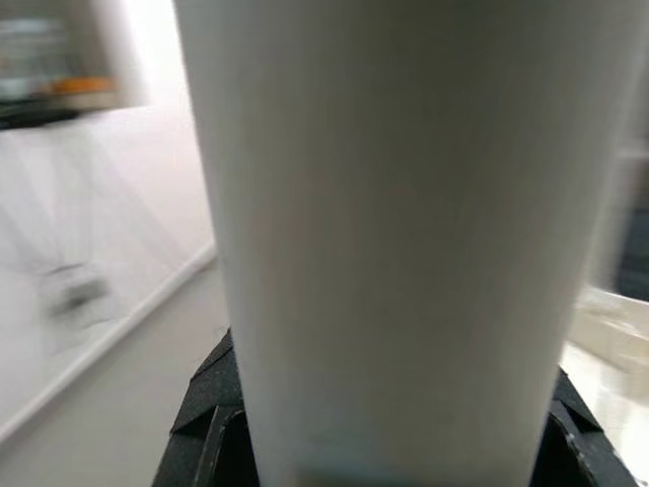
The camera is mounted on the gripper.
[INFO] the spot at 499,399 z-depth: 57 mm
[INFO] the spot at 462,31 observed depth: 40 mm
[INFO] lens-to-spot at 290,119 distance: 44 mm
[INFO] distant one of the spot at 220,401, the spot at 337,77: the spot at 220,401
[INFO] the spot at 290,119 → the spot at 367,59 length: 10 mm
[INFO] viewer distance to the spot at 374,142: 44 mm
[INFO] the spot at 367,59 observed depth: 42 mm
